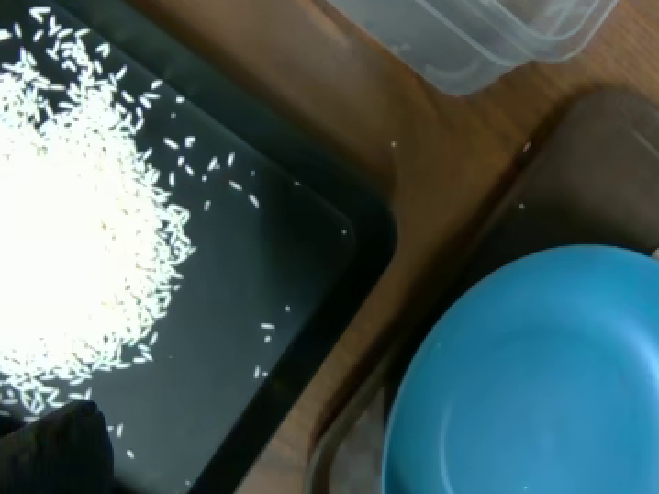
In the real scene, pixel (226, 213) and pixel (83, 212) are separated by 6 cm, point to point.
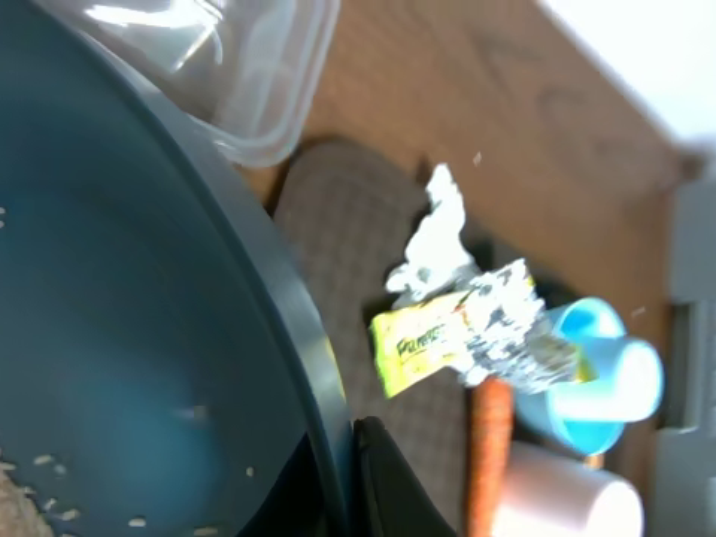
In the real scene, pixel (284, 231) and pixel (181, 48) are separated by 11 cm, point to point.
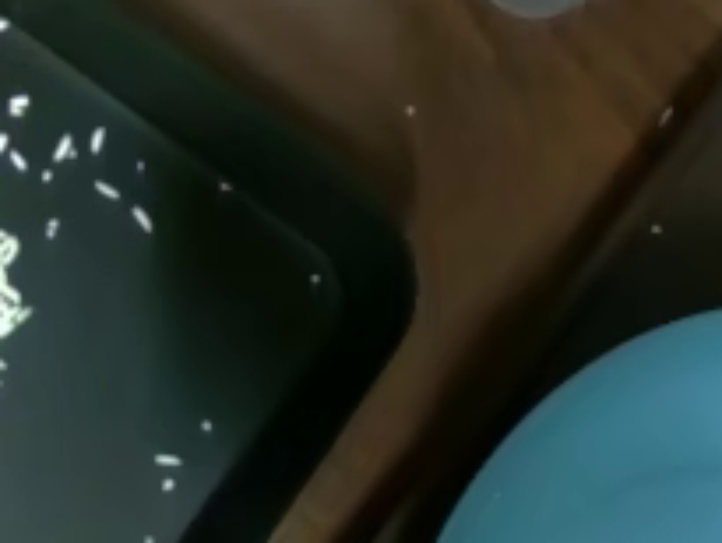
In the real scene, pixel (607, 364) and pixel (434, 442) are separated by 5 cm, point to point.
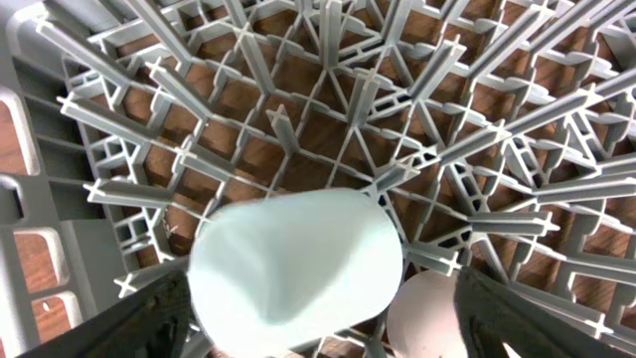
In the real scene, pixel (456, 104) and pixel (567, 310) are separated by 15 cm, point to point.
